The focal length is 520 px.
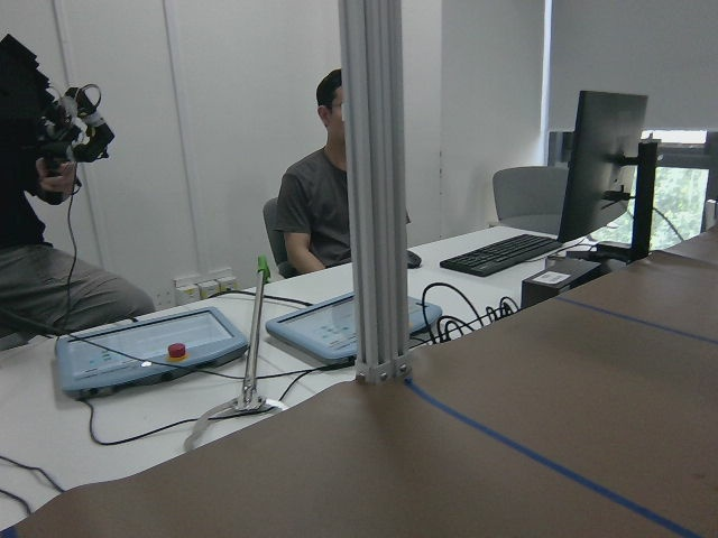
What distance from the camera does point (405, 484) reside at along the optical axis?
45.3cm

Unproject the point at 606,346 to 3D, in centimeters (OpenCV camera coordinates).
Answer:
(33.4, 10.3, 70.4)

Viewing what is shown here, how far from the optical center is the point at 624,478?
44.9cm

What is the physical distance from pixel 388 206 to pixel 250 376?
38.3 cm

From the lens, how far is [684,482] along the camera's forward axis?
1.444ft

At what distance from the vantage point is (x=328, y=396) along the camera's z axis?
2.021 ft

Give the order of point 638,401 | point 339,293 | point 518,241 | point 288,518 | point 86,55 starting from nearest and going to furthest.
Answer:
point 288,518 → point 638,401 → point 339,293 → point 518,241 → point 86,55

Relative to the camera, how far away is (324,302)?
1.051m

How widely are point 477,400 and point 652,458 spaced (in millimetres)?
175

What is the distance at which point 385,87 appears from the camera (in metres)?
0.552

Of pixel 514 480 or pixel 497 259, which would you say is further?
pixel 497 259

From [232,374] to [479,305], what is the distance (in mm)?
531

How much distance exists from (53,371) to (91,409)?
0.503 feet

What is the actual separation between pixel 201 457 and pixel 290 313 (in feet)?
1.692

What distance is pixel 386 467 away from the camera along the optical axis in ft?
1.563

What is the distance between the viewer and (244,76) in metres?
2.142

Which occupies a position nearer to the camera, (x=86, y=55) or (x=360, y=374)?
(x=360, y=374)

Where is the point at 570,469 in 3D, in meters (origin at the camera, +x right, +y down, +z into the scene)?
(0.188, 0.176, 0.463)

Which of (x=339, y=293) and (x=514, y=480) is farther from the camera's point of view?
(x=339, y=293)

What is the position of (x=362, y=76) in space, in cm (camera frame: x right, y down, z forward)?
(0.4, -20.2, 54.1)

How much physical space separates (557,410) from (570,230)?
0.558 metres

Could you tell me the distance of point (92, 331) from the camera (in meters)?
0.943

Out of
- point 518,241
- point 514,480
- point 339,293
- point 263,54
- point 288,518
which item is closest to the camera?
point 288,518
